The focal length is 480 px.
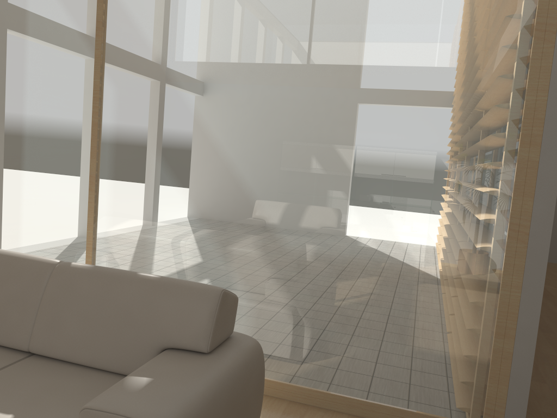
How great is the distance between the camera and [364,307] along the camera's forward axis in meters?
2.74

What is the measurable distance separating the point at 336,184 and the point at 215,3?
1.30 meters

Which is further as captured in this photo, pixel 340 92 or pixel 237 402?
pixel 340 92

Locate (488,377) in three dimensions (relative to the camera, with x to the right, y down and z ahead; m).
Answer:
(1.12, 0.90, 2.57)

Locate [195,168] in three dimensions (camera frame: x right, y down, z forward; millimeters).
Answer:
(-517, -251, 2988)

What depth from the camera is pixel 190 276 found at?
305 centimetres

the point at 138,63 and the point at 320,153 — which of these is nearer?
the point at 320,153

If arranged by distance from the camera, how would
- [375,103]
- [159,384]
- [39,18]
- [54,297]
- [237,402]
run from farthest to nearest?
1. [39,18]
2. [375,103]
3. [54,297]
4. [237,402]
5. [159,384]

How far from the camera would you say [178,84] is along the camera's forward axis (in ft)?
9.78

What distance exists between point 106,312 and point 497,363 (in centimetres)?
200

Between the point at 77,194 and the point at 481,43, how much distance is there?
2.65 metres

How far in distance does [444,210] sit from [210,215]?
1.37m

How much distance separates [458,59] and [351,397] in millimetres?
1958

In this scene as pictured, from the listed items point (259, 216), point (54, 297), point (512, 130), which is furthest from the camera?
point (259, 216)

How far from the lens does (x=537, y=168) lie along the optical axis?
95.6 inches

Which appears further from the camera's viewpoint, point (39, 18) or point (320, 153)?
point (39, 18)

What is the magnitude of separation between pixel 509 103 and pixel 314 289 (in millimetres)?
1443

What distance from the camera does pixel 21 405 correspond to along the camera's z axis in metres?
1.83

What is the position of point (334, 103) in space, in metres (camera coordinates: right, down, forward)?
(0.31, -0.59, 2.71)

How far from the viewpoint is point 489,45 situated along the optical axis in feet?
8.06

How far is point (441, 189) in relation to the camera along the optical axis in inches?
101

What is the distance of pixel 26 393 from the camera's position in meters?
1.92

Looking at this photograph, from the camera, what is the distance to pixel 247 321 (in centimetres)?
296
